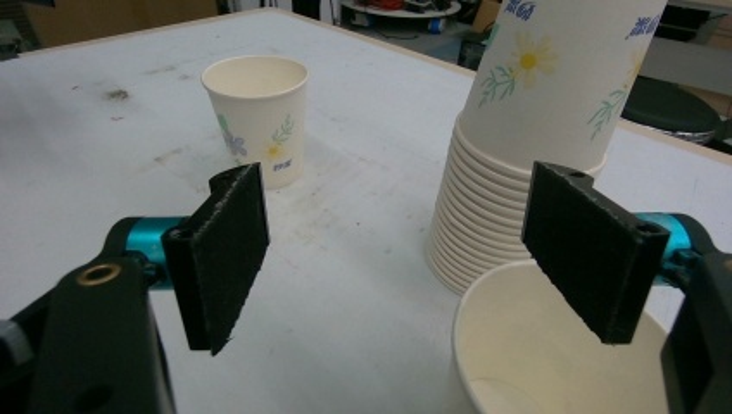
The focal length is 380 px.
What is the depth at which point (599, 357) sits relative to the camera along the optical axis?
0.464 feet

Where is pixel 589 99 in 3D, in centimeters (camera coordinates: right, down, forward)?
(8.5, -4.1, 14.1)

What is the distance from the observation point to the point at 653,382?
0.124 metres

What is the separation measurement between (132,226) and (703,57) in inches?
77.33

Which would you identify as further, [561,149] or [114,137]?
[114,137]

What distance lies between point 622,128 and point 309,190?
34.0cm

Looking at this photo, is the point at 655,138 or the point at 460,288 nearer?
the point at 460,288

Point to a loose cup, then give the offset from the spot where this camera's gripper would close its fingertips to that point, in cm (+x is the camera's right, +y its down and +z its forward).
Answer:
(553, 344), offset (6.8, 5.0, 4.0)

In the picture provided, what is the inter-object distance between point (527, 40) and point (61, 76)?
50.0 centimetres

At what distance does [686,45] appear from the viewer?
4.634 ft

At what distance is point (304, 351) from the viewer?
192mm

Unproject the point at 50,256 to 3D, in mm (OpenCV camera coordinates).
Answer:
(-194, 31, 229)

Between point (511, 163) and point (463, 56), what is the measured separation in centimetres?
159.7

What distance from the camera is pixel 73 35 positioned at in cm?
154.1

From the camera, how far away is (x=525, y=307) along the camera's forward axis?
0.148 m

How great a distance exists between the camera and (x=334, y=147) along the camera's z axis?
13.29 inches

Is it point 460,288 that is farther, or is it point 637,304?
point 460,288

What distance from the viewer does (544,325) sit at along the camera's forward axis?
150mm
